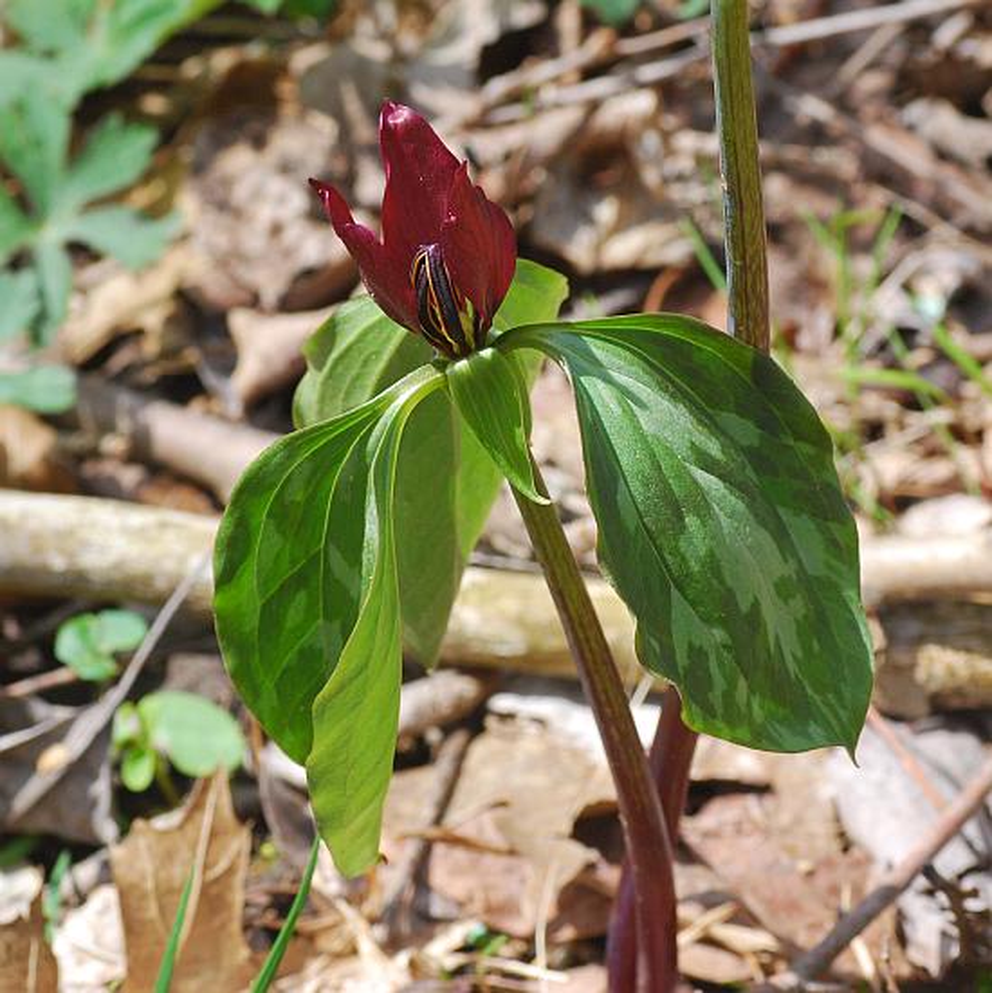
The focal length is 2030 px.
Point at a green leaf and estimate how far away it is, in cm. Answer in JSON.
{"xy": [323, 608], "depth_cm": 42.9}
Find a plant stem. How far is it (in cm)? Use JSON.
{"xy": [671, 799], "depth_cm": 49.7}
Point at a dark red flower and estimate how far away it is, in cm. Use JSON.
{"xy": [430, 238], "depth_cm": 39.8}
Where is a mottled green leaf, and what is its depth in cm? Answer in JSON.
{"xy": [722, 528], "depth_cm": 39.8}
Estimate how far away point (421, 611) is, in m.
0.48
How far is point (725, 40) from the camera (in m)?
0.40
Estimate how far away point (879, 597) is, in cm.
64.4
